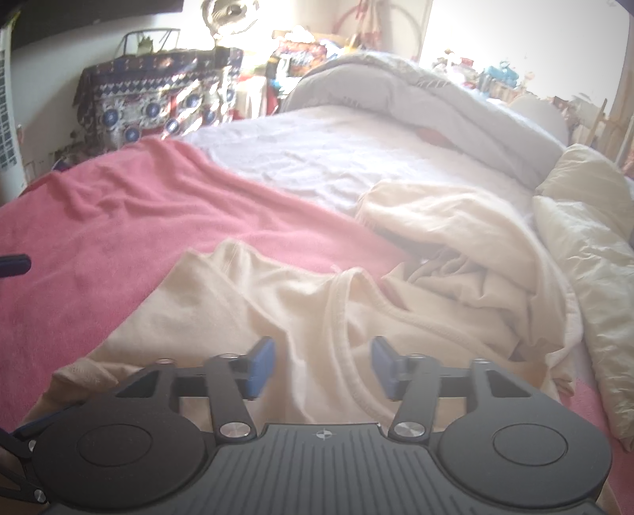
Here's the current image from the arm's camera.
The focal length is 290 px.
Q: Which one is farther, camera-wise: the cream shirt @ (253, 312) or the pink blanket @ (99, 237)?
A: The pink blanket.
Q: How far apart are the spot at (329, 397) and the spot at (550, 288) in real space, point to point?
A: 16.8cm.
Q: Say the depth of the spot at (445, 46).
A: 193.6cm.
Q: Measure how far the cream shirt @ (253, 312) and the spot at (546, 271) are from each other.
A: 20.6cm.
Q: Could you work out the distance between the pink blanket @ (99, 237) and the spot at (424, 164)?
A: 53.0cm.
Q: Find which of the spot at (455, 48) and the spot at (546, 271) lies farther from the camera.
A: The spot at (455, 48).
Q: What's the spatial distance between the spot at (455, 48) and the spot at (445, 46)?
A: 9.6cm.
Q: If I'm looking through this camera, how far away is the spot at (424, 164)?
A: 51.5cm.
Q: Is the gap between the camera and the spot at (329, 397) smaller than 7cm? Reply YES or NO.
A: NO.
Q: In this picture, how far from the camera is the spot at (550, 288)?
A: 16.4cm.
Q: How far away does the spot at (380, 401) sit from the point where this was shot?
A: 16.0cm.
